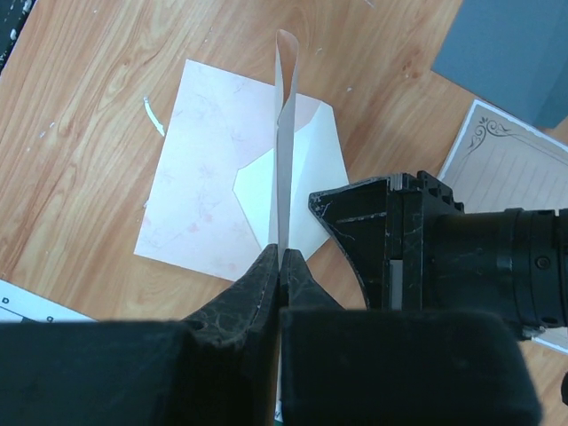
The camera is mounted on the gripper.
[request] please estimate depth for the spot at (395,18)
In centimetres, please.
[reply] 30.9 cm
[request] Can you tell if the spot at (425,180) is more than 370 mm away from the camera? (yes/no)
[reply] No
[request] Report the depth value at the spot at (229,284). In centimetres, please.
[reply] 34.1 cm
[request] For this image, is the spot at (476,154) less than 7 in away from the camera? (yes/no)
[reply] No
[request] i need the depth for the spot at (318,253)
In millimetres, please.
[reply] 341 mm
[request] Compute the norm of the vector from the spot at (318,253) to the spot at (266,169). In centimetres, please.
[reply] 8.8 cm
